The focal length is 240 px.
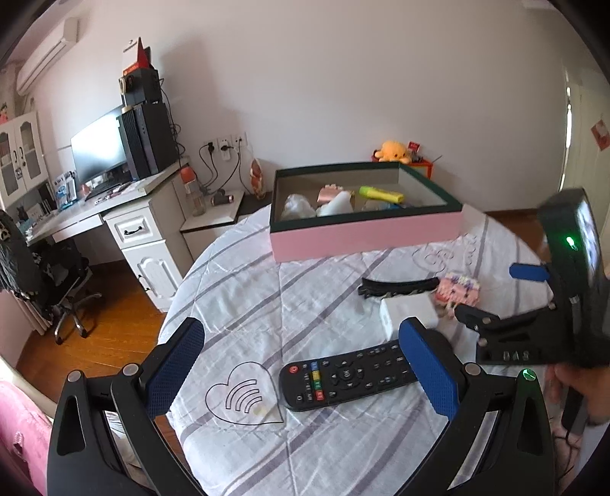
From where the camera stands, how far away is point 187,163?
4.036ft

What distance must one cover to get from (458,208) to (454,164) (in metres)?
1.522

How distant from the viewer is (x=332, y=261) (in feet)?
0.993

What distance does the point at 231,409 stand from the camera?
15.5cm

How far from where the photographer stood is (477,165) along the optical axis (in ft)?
4.430

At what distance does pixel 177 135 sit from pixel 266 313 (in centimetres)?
137.2

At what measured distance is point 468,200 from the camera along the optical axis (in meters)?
1.533

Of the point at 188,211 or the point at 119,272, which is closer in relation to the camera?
the point at 188,211

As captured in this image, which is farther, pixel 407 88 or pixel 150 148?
pixel 407 88

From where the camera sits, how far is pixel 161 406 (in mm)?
62

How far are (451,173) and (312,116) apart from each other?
42.99 inches

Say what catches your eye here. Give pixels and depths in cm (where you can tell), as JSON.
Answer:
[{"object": "white block", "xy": [408, 315]}, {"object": "white desk", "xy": [126, 214], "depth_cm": 82.4}, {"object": "black curved clip", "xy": [397, 286], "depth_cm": 23.4}, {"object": "black remote", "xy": [343, 376], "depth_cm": 16.3}, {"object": "pink brick toy", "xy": [459, 290], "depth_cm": 20.3}, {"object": "office chair", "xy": [57, 275]}]

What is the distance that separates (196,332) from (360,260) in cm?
23.5

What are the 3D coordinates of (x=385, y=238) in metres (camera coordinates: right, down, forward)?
(0.115, -0.017, 0.300)

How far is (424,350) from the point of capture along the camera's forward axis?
0.080 m

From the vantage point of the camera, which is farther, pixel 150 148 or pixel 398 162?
pixel 150 148

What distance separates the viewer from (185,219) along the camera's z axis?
114.5 centimetres

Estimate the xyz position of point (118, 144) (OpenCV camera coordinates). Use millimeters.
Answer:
(-1061, -628, 967)
